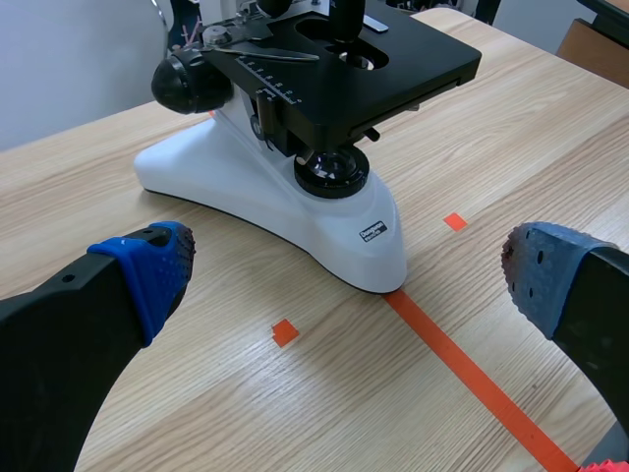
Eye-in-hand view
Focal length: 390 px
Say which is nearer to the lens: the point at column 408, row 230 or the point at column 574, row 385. The point at column 574, row 385.
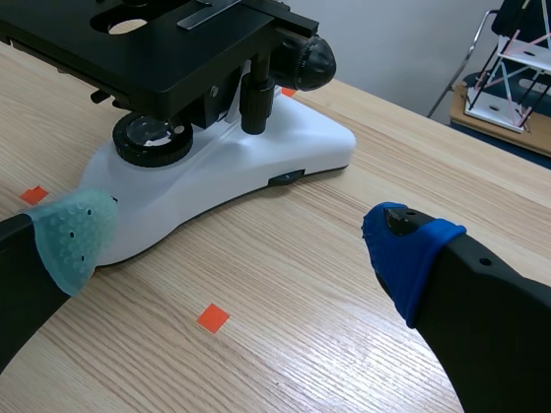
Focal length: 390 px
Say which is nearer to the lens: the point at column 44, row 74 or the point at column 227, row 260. The point at column 227, row 260.
